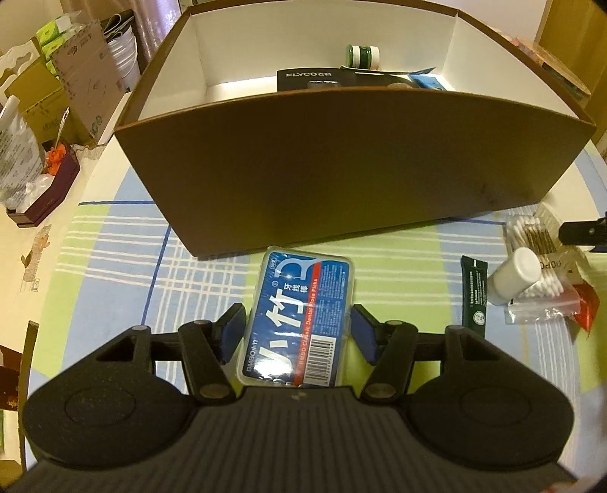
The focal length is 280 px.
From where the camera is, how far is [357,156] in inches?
5.19

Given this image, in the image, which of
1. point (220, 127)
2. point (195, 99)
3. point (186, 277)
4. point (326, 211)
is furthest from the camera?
point (195, 99)

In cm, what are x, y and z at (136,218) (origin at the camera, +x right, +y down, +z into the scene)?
(-14.0, -2.0, 21.7)

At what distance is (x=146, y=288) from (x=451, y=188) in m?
0.227

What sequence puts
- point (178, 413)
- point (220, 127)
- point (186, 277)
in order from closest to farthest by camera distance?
point (178, 413) < point (220, 127) < point (186, 277)

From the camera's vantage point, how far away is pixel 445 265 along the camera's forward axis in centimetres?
19.3

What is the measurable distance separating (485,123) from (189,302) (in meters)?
0.213

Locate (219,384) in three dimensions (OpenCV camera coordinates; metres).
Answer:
(-0.020, 0.036, 0.063)

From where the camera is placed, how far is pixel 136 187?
9.21 inches

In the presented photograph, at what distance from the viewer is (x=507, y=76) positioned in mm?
207

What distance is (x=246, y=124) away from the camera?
4.13 inches

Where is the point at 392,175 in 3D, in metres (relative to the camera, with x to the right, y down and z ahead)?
(0.052, -0.037, 0.148)

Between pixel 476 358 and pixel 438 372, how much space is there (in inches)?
3.75

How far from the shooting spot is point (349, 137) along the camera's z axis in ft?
0.393

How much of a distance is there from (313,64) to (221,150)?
0.269 metres

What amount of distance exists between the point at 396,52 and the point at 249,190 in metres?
0.312

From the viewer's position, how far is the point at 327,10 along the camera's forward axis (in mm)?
239

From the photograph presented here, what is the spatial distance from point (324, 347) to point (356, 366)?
45mm

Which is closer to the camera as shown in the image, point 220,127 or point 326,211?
point 220,127

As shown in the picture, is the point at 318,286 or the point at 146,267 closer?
the point at 318,286

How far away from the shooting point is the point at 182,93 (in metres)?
0.195

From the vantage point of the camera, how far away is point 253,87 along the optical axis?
11.83 inches
